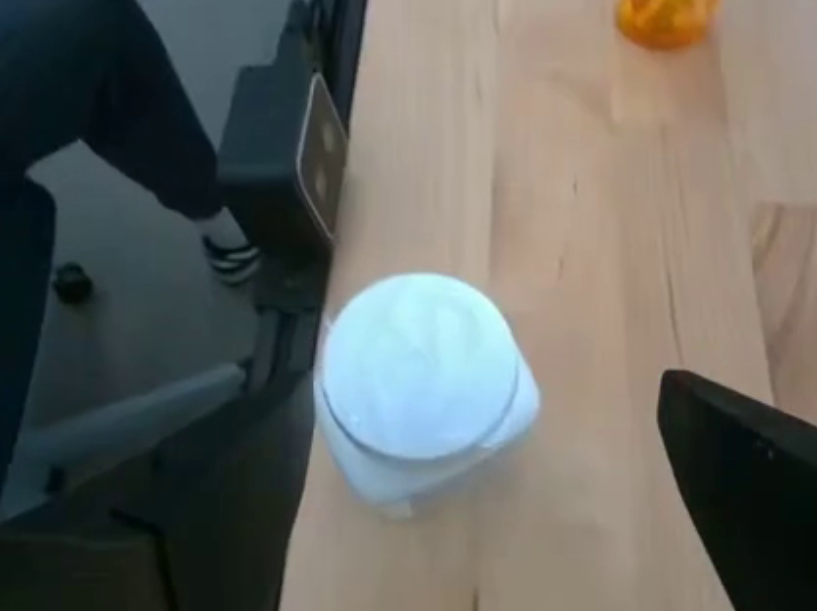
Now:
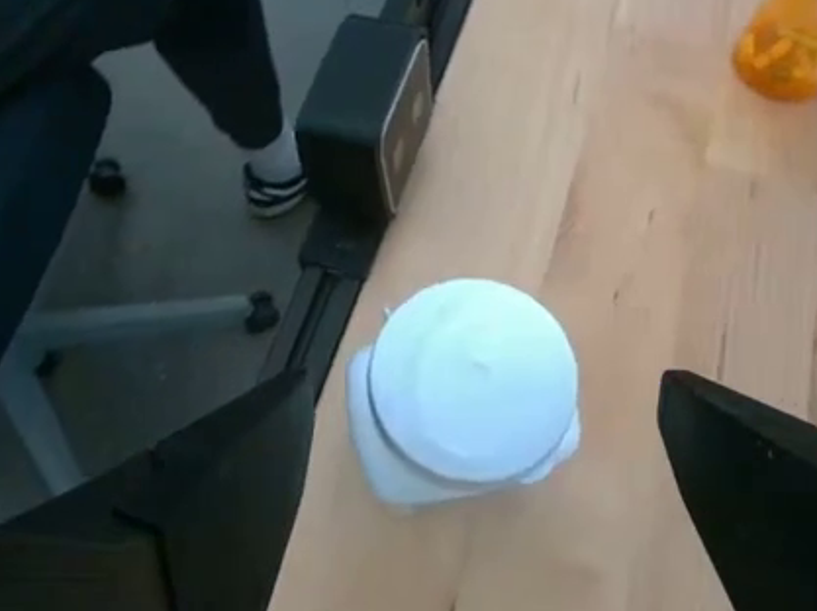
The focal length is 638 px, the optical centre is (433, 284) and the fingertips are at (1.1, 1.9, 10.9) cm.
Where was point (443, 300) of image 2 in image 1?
[377, 299]
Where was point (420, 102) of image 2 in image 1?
[330, 131]
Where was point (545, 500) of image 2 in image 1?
[536, 472]
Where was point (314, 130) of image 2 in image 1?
[233, 181]
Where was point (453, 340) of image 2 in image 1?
[391, 333]
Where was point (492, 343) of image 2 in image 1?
[426, 327]
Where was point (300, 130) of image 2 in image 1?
[221, 184]
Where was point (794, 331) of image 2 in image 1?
[733, 259]
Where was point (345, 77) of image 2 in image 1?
[252, 125]
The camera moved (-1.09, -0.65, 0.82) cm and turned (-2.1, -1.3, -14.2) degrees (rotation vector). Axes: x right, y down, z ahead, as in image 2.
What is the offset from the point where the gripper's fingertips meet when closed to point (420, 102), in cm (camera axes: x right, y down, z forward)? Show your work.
Same point in image 1: (330, 131)
Lens distortion: small
Without the rotation = (330, 131) rotated by (2.1, 1.3, 14.2) degrees = (387, 88)
Disparity in x = 387 − 420 = -33 px
Pixels from centre = 387 − 433 = -46 px
Depth = (focal length × move right − pixels from centre × move ahead) / disparity = (638 × (-1.09) − (-46) × 0.82) / (-33) = (-695.42 − (-37.72)) / (-33) = -657.7 / (-33) = 19.9 cm
Right of the camera = (x − centre x) × depth / focal length = (420 − 433) × 19.9 / 638 = -0.4 cm
Down from the camera = (y − centre y) × depth / focal length = (102 − 284) × 19.9 / 638 = -5.7 cm
Offset = (right, down, depth) − fingertips = (-0.4, -5.7, 19.9) − (1.1, 1.9, 10.9) = (-1.5, -7.6, 9.0) cm
Between the fingers? no
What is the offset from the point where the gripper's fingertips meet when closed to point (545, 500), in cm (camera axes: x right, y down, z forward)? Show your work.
Same point in image 1: (536, 472)
Lens distortion: small
Without the rotation = (536, 472) rotated by (2.1, 1.3, 14.2) degrees = (503, 469)
Disparity in x = 503 − 545 = -42 px
Pixels from centre = 503 − 433 = 70 px
Depth = (focal length × move right − pixels from centre × move ahead) / disparity = (638 × (-1.09) − 70 × 0.82) / (-42) = (-695.42 − 57.4) / (-42) = -752.82 / (-42) = 17.9 cm
Right of the camera = (x − centre x) × depth / focal length = (545 − 433) × 17.9 / 638 = 3.1 cm
Down from the camera = (y − centre y) × depth / focal length = (500 − 284) × 17.9 / 638 = 6.1 cm
Offset = (right, down, depth) − fingertips = (3.1, 6.1, 17.9) − (1.1, 1.9, 10.9) = (2.0, 4.2, 7.0) cm
Between the fingers? no
